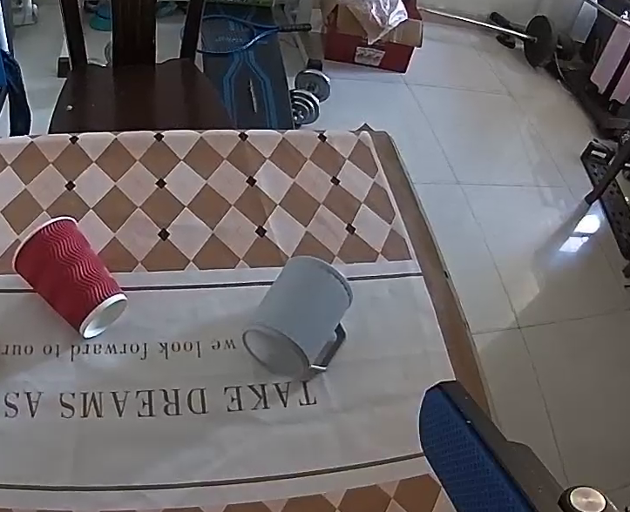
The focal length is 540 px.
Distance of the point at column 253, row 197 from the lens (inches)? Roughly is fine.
around 28 in
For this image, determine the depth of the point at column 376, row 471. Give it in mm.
around 536 mm
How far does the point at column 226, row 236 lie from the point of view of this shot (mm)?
around 664 mm
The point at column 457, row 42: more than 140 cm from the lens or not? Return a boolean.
true
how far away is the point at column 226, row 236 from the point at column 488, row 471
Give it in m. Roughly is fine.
around 0.59 m
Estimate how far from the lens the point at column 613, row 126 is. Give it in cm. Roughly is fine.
around 245 cm
